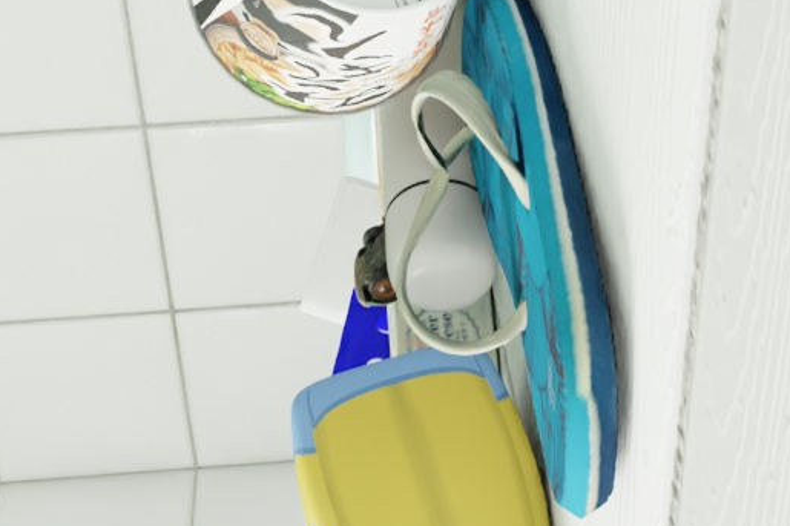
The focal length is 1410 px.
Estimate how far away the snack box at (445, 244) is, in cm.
84.1
